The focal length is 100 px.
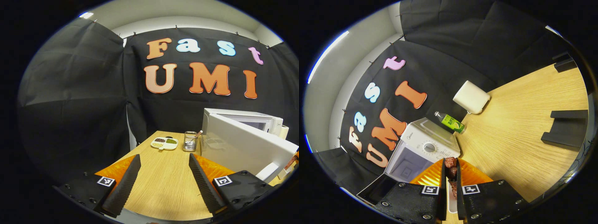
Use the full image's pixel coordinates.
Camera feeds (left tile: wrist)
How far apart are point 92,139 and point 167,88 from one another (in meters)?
0.777

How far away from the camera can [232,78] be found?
1.910 feet

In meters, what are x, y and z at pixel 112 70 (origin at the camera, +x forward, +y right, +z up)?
(0.869, -0.384, 0.466)

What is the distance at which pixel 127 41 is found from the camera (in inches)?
38.16

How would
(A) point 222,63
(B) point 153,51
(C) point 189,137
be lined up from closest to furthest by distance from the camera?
(C) point 189,137
(A) point 222,63
(B) point 153,51

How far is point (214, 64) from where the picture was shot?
63.1 cm

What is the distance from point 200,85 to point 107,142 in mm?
965

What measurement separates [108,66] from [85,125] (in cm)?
64.4

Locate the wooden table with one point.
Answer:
(163, 190)

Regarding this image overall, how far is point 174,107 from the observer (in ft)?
2.727

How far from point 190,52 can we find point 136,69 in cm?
59.6

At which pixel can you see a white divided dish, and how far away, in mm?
(164,143), 566 mm

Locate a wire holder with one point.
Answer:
[189, 141]

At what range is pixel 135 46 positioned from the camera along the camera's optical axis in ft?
3.043

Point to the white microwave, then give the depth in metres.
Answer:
(244, 119), 0.250 metres

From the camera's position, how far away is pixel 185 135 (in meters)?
0.528

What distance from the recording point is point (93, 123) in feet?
2.222

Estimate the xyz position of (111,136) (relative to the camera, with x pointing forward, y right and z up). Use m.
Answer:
(0.841, -0.350, -0.244)

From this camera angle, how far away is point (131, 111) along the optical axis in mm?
1068

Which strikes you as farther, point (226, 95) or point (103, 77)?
point (103, 77)

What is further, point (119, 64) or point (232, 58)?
point (119, 64)
